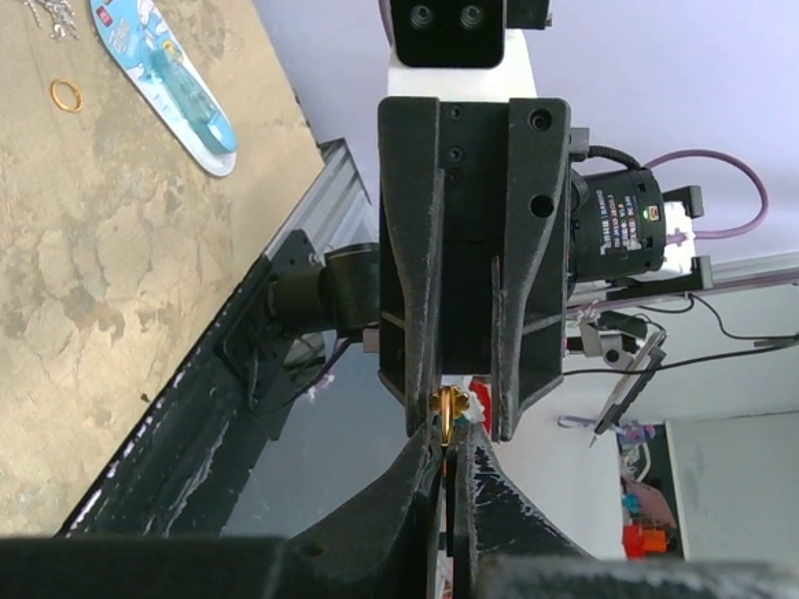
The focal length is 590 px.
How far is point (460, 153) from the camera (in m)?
0.211
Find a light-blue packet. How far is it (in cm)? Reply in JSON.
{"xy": [164, 77], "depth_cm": 48.0}
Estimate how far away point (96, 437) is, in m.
0.388
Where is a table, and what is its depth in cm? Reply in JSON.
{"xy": [19, 275], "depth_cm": 35.1}
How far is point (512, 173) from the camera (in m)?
0.194
